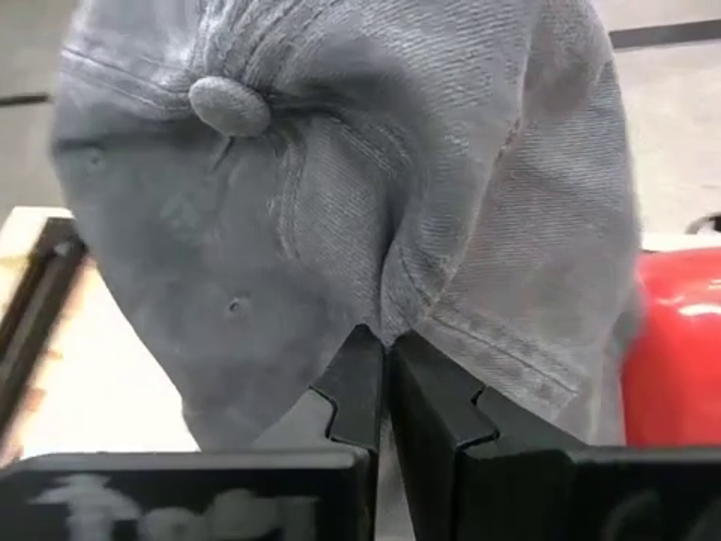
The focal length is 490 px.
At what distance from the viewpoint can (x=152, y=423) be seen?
476 millimetres

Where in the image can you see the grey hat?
[317,196]

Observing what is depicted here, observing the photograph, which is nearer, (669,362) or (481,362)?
(481,362)

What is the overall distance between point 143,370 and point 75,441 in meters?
0.100

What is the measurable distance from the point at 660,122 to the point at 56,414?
4.303 feet

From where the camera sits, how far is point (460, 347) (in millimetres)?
111

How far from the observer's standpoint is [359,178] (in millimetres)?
107

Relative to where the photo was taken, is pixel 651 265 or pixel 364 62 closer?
pixel 364 62

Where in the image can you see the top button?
(229,104)

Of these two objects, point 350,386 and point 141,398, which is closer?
point 350,386

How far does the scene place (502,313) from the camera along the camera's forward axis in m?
0.115

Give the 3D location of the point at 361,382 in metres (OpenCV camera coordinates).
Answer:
(0.000, 0.018, 0.077)

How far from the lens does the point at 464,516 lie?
6.3cm

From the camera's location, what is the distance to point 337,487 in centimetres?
3.4

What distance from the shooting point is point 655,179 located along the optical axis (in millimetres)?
1101

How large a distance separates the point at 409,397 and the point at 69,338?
591 mm

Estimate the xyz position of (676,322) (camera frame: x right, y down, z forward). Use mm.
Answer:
(121, 20, 189)

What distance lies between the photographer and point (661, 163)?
111.2 cm

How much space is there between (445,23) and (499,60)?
13 mm
